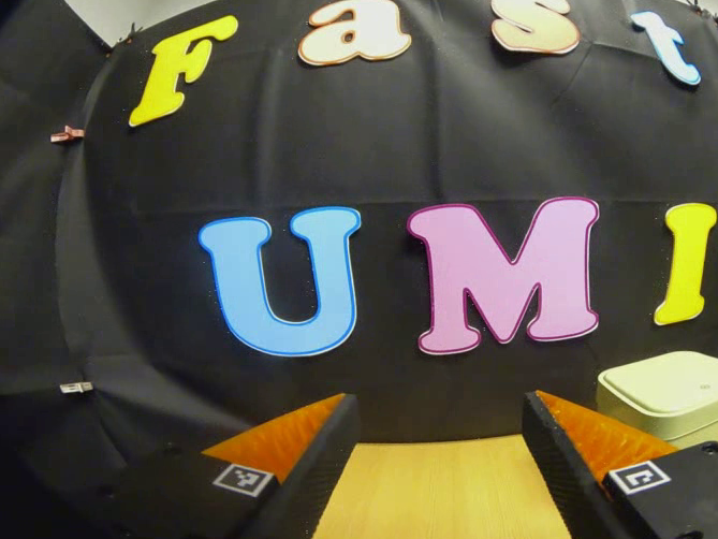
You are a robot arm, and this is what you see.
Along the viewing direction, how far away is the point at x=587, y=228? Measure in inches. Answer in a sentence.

The depth of the point at x=587, y=228 is 20.0 inches.

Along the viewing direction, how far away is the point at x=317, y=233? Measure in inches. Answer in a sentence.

The depth of the point at x=317, y=233 is 23.3 inches.

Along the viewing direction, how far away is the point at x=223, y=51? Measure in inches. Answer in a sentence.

The depth of the point at x=223, y=51 is 23.5 inches.

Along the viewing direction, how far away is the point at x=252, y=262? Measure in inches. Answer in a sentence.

The depth of the point at x=252, y=262 is 24.3 inches.

